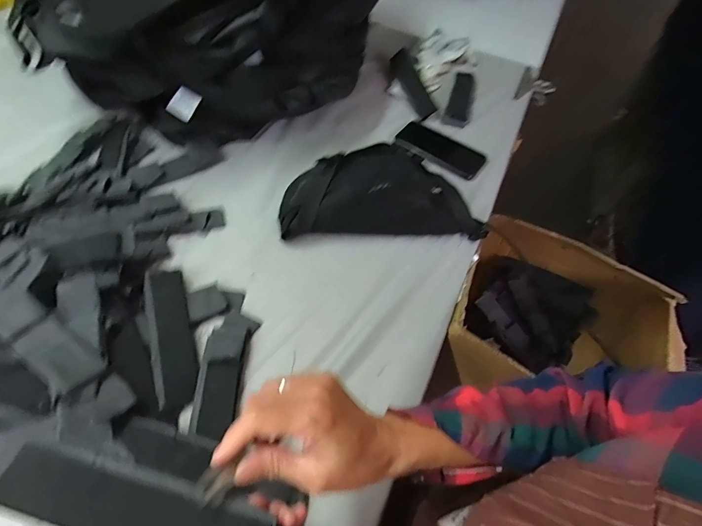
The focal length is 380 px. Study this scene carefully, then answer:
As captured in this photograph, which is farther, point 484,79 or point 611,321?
point 611,321

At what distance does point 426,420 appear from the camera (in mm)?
315

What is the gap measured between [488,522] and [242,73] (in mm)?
615

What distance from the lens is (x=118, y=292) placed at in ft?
1.581

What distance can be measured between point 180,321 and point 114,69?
424mm

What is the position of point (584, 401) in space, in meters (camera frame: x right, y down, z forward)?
(0.196, 0.117, 0.324)

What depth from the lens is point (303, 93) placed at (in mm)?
603

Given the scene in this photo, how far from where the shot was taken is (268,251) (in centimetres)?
57.4

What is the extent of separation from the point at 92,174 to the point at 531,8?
982 mm

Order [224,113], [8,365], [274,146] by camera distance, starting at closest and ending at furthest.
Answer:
[8,365] → [224,113] → [274,146]

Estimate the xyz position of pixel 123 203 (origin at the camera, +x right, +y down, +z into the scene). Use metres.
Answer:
(-0.338, -0.089, 0.572)

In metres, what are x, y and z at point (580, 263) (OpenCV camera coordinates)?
(0.529, 0.000, 0.888)

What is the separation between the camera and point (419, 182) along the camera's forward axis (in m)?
0.588

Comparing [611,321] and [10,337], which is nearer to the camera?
[10,337]

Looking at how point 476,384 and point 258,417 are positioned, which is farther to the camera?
point 476,384

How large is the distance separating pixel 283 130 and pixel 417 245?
1.170 ft

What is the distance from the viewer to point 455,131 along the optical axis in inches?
28.36

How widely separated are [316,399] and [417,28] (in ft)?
3.766

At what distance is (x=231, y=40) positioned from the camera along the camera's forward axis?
1.731 ft

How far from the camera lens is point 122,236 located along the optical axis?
1.630 feet

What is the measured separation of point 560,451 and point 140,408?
414 millimetres

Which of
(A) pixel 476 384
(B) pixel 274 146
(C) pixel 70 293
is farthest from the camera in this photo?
(B) pixel 274 146

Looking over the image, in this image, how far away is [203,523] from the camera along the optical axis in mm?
252
